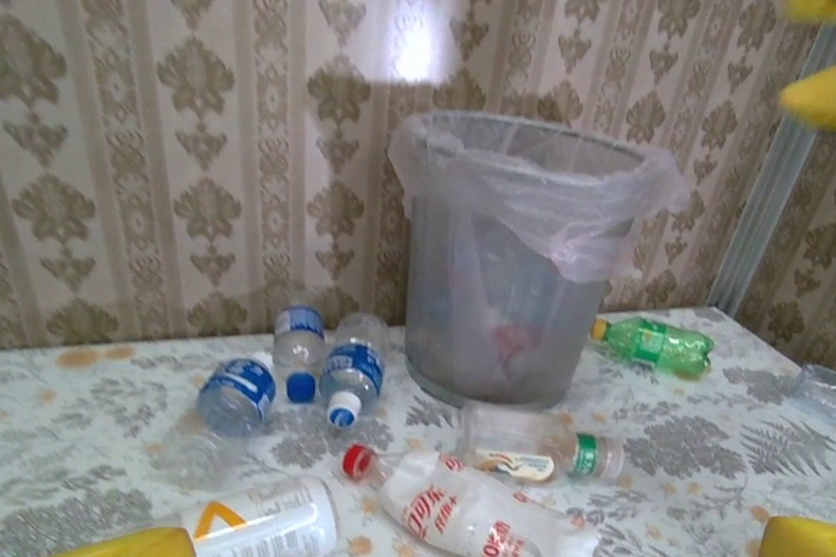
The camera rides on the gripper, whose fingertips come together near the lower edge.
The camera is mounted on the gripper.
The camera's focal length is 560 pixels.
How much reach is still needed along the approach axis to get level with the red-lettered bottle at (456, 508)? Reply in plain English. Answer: The approach-axis offset between the TCP and the red-lettered bottle at (456, 508) is 0.285 meters.
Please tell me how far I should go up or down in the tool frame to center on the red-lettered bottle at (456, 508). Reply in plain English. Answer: For the arm to point straight at the red-lettered bottle at (456, 508), its up/down shift in gripper coordinates is 0.249 meters down.
